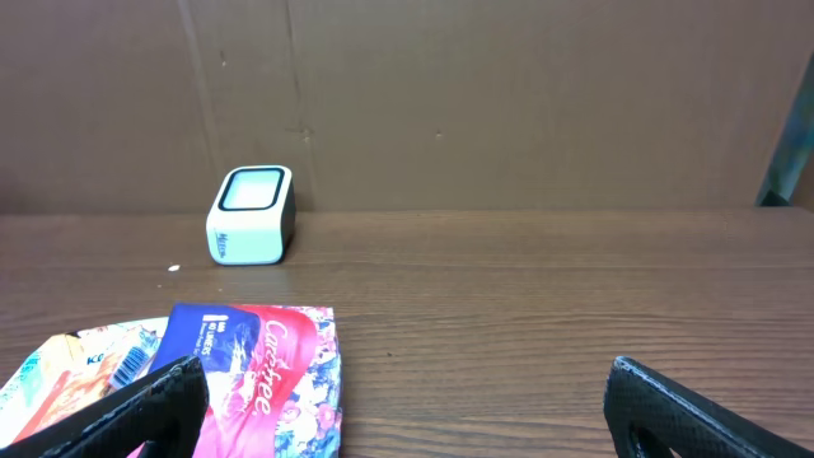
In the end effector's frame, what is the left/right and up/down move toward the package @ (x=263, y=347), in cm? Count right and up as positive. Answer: (-9.3, -11.5)
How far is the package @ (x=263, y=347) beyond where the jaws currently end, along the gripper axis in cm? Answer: 14.2
